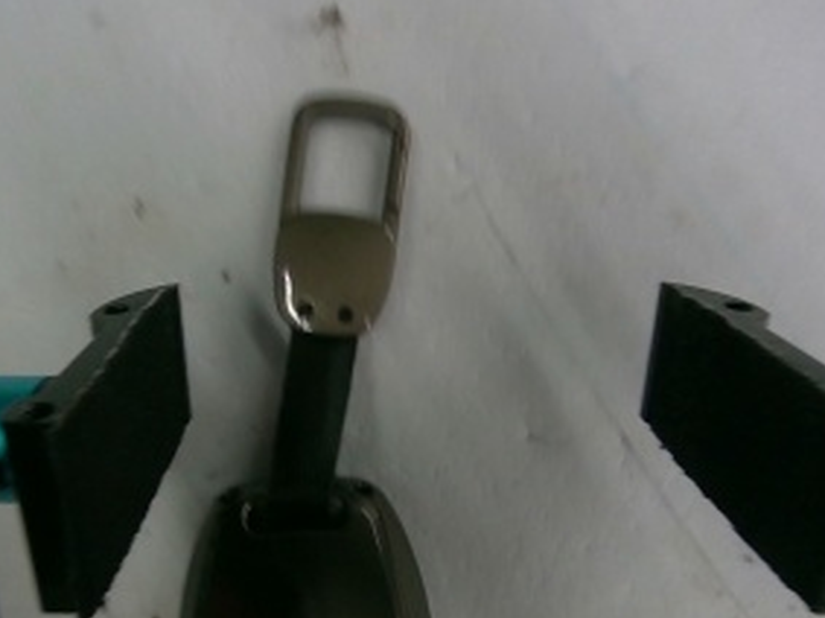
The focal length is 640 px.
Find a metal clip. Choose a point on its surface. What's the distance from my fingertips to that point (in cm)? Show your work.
Where the fingertips would meet: pixel (399, 333), depth ≈ 11.2 cm
Metal clip: pixel (333, 257), depth ≈ 10.7 cm
Ahead = object depth − fingertip depth = 10.7 − 11.2 = -0.5 cm
Right of the fingertips ≈ -1.1 cm
Down from the fingertips ≈ -1.3 cm
Total distance = √(ahead² + right² + down²) = √((-0.5)² + (-1.1)² + (-1.3)²) = 1.8 cm
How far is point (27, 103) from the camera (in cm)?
11.5
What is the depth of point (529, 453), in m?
0.113
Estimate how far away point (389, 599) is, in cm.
9.4
